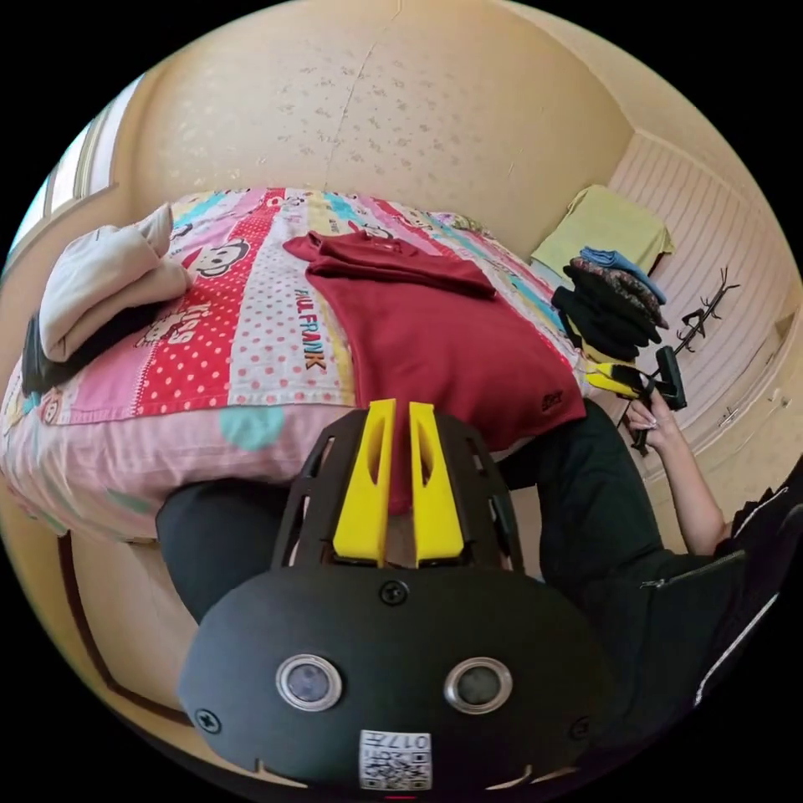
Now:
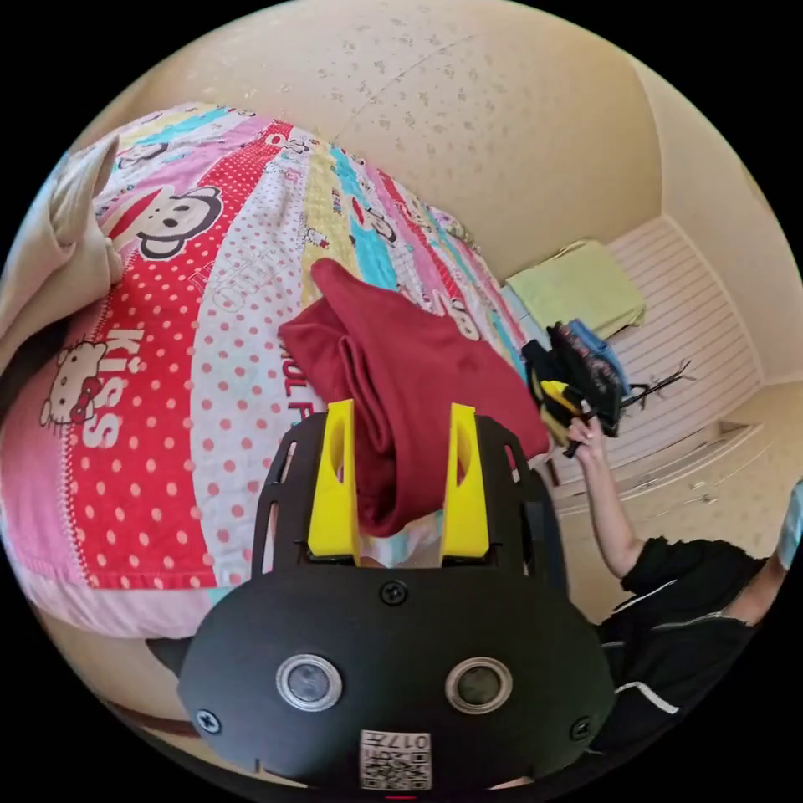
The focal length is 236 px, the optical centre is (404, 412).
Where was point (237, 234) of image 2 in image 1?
[263, 255]
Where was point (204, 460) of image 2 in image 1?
[241, 340]
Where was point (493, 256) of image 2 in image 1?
[509, 236]
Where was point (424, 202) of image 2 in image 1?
[423, 210]
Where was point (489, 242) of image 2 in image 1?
[499, 225]
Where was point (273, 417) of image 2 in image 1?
[287, 321]
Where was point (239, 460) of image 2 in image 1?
[263, 339]
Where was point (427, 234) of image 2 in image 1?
[428, 232]
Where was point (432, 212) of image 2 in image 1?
[432, 215]
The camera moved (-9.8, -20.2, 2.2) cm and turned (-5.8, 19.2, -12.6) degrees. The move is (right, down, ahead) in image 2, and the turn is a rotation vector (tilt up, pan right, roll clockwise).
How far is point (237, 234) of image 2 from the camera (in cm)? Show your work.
In image 1: (263, 255)
Lens distortion: too large to triangulate
Depth by eye ≈ 23.4 cm
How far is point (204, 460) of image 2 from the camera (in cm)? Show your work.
In image 1: (241, 340)
Lens distortion: too large to triangulate
Depth by eye ≈ 14.0 cm
